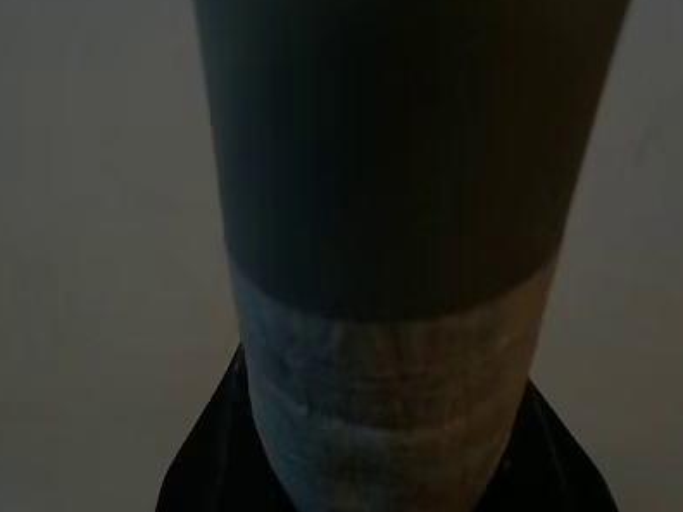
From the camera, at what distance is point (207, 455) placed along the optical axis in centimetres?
6.8

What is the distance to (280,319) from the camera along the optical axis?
56 millimetres

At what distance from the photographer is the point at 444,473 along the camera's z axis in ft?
0.200

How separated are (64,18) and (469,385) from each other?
0.379m

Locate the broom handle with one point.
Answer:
(399, 249)

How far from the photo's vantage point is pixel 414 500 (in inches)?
2.44

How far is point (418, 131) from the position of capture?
0.165 ft

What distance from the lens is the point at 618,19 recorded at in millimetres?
51

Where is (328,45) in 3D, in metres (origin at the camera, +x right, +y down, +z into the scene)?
(-0.001, -0.014, 0.048)

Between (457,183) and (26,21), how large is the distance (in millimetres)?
388

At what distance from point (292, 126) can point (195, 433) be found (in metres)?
0.036

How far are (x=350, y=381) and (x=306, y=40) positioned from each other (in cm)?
2.6

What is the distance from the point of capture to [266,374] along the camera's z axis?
6.1cm

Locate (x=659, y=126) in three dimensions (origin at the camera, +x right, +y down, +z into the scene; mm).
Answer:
(175, -72, 390)

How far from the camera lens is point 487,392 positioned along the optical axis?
5.8 cm
